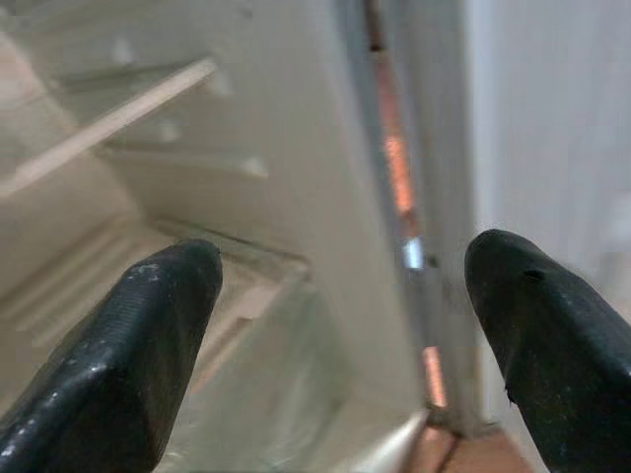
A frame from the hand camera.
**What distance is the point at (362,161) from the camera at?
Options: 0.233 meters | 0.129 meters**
0.233 meters

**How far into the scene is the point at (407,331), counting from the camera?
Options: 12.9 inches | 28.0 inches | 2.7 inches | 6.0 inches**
12.9 inches

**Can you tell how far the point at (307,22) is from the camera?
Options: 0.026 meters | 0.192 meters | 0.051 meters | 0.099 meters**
0.192 meters

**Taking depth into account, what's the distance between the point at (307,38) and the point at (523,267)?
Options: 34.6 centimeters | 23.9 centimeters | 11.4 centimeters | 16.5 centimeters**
16.5 centimeters

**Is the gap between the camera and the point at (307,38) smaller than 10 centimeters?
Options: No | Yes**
No

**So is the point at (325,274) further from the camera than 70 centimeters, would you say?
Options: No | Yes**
No

